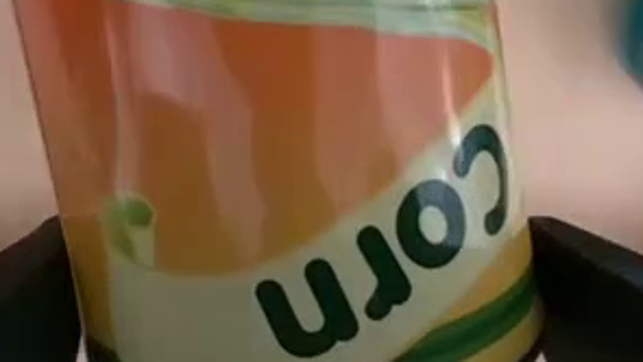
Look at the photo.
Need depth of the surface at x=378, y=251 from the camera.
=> It's 0.079 meters away.
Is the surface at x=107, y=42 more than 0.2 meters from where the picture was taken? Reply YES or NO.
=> NO
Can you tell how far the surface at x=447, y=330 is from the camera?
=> Estimated at 0.083 meters.
